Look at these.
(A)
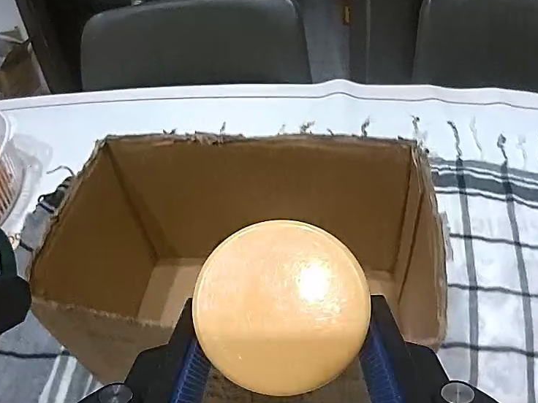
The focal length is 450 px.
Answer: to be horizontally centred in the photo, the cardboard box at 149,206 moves right.
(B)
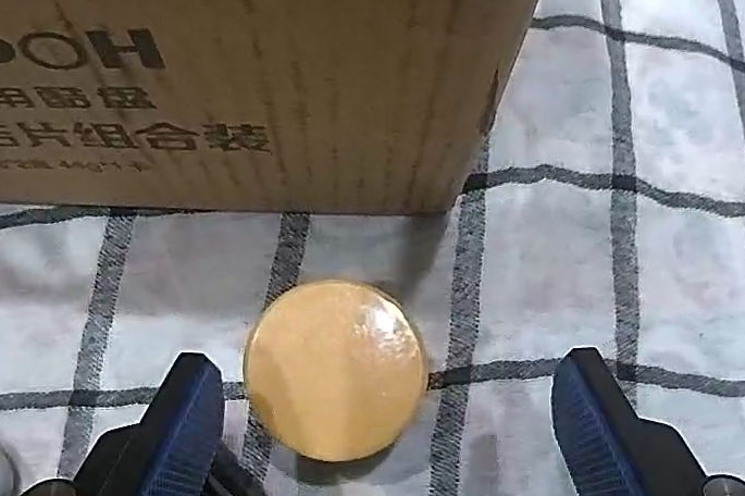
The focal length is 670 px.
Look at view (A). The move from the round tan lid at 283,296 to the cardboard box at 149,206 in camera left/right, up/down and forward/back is 11 centimetres to the left, 1 centimetre up and 26 centimetres forward.
